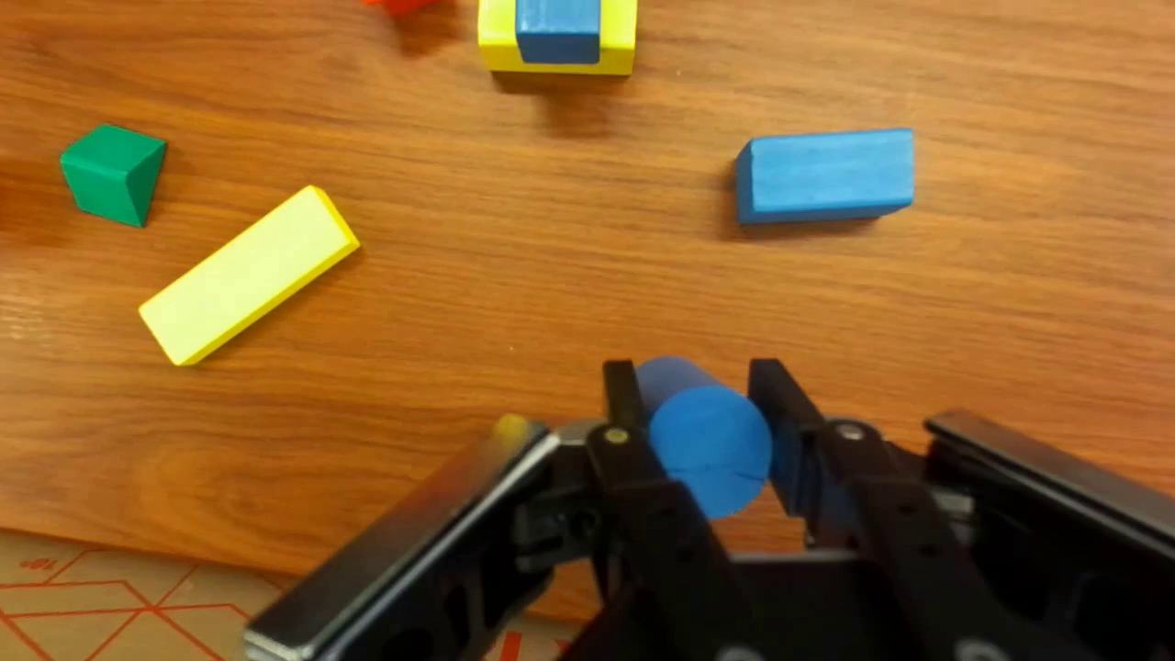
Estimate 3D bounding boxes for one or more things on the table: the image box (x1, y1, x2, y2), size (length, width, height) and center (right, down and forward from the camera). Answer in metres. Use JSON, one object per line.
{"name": "green block", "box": [61, 125, 166, 227], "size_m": [0.039, 0.033, 0.021], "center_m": [-0.203, -0.068, 0.293]}

